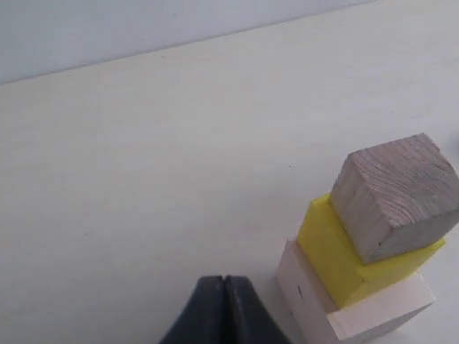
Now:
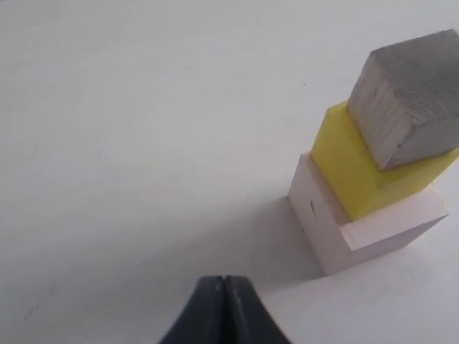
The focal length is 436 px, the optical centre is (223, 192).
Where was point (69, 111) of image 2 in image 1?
[61, 190]
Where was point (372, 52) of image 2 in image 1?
[349, 155]
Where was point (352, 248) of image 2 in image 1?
[340, 337]
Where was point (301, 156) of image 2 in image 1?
[288, 241]
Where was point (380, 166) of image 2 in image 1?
[363, 260]
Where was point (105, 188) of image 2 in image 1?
[92, 268]
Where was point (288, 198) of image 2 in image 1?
[276, 280]
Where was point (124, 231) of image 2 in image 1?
[109, 314]
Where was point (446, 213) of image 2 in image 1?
[432, 301]
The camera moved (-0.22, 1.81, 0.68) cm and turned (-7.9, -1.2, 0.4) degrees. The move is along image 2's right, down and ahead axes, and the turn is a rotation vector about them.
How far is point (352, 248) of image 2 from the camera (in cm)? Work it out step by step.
In image 1: (340, 337)
Lens distortion: small
Without the rotation = (340, 337) rotated by (7.9, 1.2, -0.4) degrees = (346, 273)
Parallax in y = 273 - 248 = 25 px
Pixels from centre = 273 - 192 = 81 px
Depth = (focal length × move down - pixels from centre × move ahead) / parallax = (436 × 1.81 - 81 × 0.68) / 25 = (789.16 - 55.08) / 25 = 734.08 / 25 = 29.4 cm
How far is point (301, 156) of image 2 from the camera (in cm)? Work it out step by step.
In image 1: (288, 241)
Lens distortion: small
Without the rotation = (288, 241) rotated by (7.9, 1.2, -0.4) degrees = (297, 180)
Parallax in y = 180 - 156 = 24 px
Pixels from centre = 180 - 192 = -12 px
Depth = (focal length × move down - pixels from centre × move ahead) / parallax = (436 × 1.81 - (-12) × 0.68) / 24 = (789.16 - (-8.16)) / 24 = 797.32 / 24 = 33.2 cm
